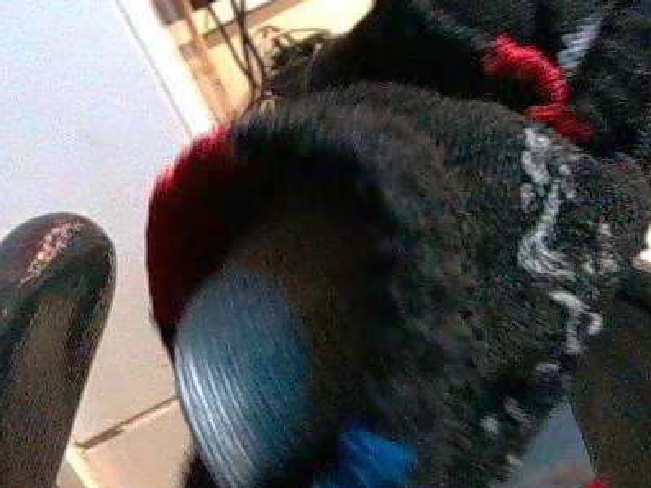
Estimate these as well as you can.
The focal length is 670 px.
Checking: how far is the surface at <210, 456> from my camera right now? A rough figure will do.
70 mm
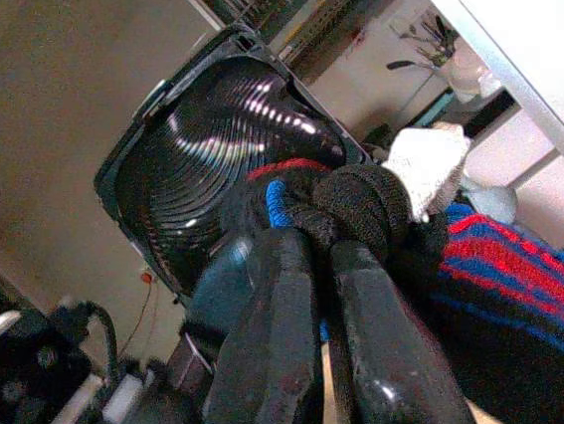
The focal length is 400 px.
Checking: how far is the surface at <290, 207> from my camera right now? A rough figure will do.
96 mm
